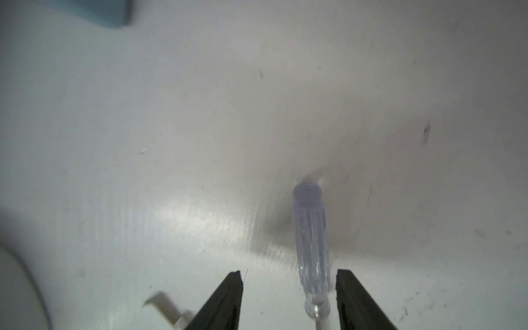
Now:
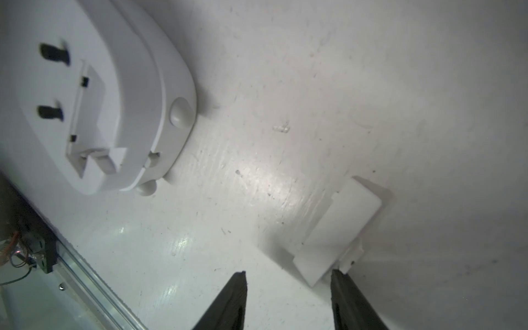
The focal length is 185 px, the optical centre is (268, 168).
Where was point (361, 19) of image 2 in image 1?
[91, 203]
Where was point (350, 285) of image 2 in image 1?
on the gripper
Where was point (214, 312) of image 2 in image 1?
on the gripper
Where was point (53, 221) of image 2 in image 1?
out of view
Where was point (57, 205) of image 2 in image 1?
out of view
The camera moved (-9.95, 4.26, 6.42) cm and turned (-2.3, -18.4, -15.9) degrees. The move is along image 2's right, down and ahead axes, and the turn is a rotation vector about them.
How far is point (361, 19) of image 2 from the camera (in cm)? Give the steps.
In image 1: (91, 203)
Lens distortion: small, but non-square pixels can throw off triangulation
Estimated depth: about 7.0 cm
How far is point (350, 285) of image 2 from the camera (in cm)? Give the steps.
In image 1: it moves with the camera, so can't triangulate
Estimated depth: about 7.6 cm
